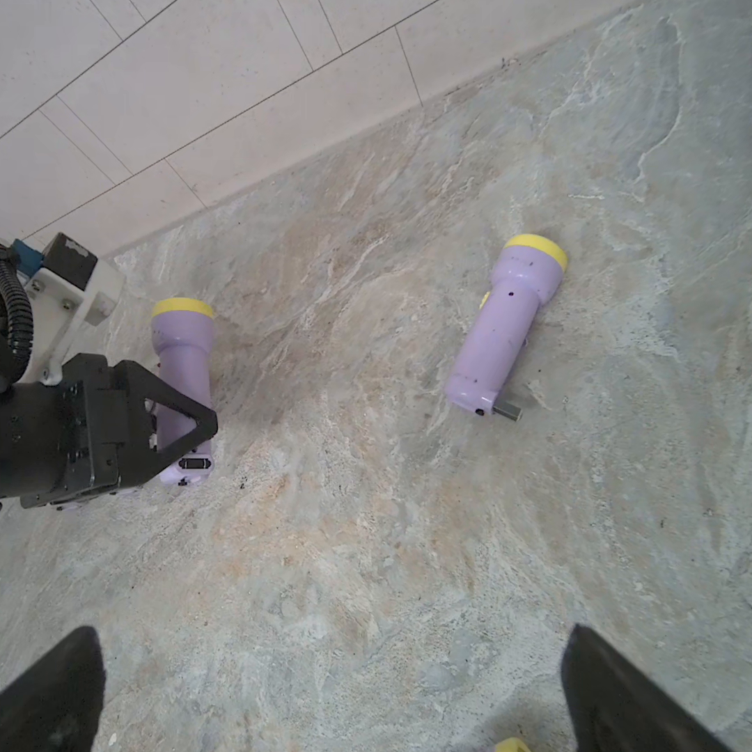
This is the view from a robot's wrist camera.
How far from the tips of my gripper is the purple flashlight seen at <534, 263>?
Roughly 12.0in.
